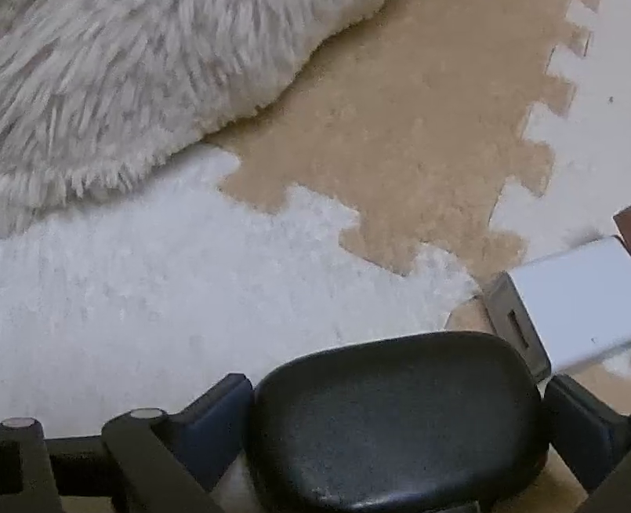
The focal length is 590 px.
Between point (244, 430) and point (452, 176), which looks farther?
point (452, 176)

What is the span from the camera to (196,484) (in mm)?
82

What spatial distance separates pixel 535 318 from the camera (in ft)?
0.52

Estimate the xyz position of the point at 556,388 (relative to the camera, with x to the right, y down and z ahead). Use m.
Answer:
(0.057, 0.032, 0.129)

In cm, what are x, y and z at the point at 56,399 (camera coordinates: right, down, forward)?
(-8.0, 4.3, 16.3)

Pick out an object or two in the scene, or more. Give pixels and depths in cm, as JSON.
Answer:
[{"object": "black case", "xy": [393, 430], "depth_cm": 12.7}, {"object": "foam mat", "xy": [9, 304], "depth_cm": 17.6}]

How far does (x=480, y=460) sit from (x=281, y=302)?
0.270ft

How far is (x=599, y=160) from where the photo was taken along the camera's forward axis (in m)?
0.22

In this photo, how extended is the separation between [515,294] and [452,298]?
2.6cm

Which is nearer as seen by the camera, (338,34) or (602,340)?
(602,340)

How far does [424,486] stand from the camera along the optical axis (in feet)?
0.39

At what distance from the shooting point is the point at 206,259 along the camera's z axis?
0.19 meters

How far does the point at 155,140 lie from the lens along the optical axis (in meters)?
0.18

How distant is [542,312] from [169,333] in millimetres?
112

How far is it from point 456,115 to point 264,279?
4.04 inches

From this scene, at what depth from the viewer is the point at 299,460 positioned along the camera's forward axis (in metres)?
0.12

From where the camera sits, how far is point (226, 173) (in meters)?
0.20

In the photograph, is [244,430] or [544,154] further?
[544,154]
